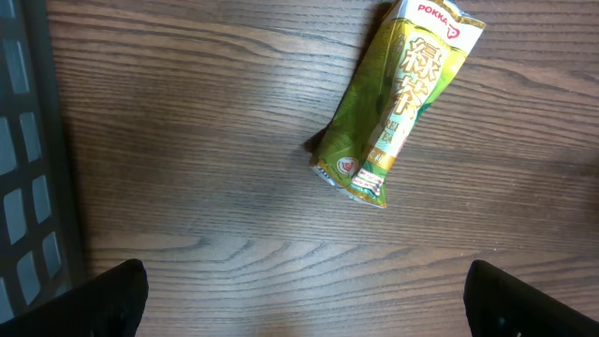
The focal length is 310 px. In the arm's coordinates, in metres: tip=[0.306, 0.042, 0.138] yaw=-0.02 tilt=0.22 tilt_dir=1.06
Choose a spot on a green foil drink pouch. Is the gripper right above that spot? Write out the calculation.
Green foil drink pouch: at (429, 33)
Spot straight below the gripper: (280, 163)
Offset right in the image ≈ 0.083 m
Offset up in the image ≈ 0.089 m
Image right, in the arm's axes = (cos(yaw), sin(yaw)) = (cos(-0.02), sin(-0.02)) = (1.000, -0.020)
Image up, in the arm's axes = (-sin(yaw), cos(yaw)) = (0.020, 1.000)
Move = offset right × image right + offset up × image up = 0.083 × (1.000, -0.020) + 0.089 × (0.020, 1.000) = (0.085, 0.087) m
Goal = tip + move = (0.306, 0.042) + (0.085, 0.087) = (0.391, 0.129) m
Distance to move = √(0.085² + 0.087²) = 0.122 m
Lined up (within 0.02 m)? 0.122 ≥ 0.02, so no
